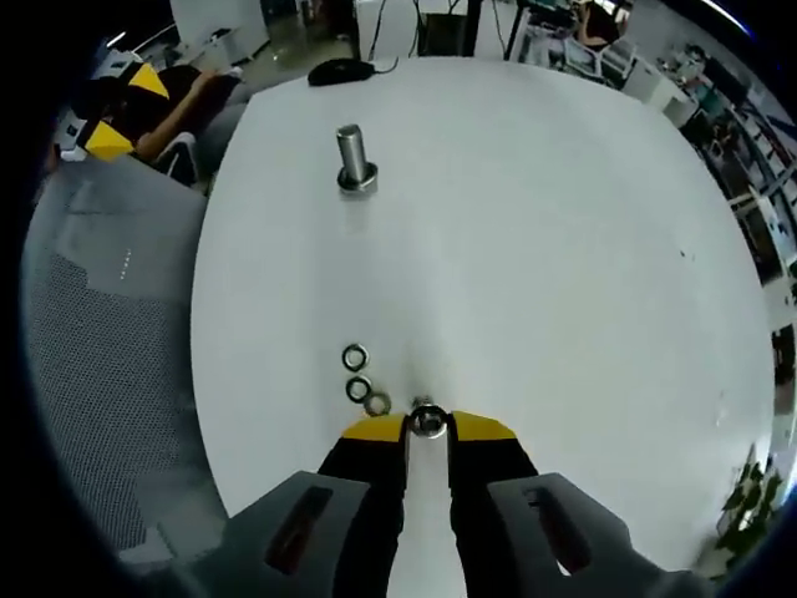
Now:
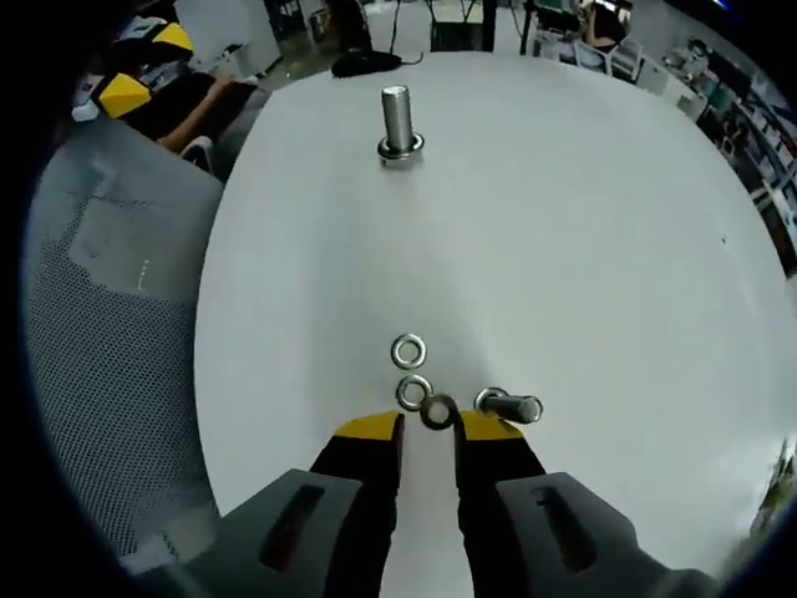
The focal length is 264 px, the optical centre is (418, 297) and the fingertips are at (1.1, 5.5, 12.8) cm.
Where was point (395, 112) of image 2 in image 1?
[350, 151]
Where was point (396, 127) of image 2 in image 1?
[352, 163]
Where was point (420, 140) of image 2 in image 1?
[375, 170]
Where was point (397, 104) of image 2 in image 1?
[351, 145]
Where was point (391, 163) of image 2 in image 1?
[349, 193]
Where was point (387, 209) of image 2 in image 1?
[345, 237]
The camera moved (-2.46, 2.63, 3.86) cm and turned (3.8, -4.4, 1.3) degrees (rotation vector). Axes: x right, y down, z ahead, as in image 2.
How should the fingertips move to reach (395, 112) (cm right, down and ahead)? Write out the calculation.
Match in image 1: (350, 151)
Lens distortion: too large to triangulate
Estimated depth ~ 14.7 cm
Right of the camera ~ -1.6 cm
Down from the camera ~ -12.6 cm
From the fingertips = (right, down, depth) - fingertips = (-1.6, -12.6, 14.7) - (1.1, 5.5, 12.8) = (-2.7, -18.1, 1.9) cm
Is that point where the fingertips would close? no
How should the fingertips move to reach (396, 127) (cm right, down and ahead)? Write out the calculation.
Match in image 1: (352, 163)
Lens distortion: too large to triangulate
Estimated depth ~ 15.8 cm
Right of the camera ~ -1.6 cm
Down from the camera ~ -12.0 cm
From the fingertips = (right, down, depth) - fingertips = (-1.6, -12.0, 15.8) - (1.1, 5.5, 12.8) = (-2.7, -17.5, 3.0) cm
Is that point where the fingertips would close? no
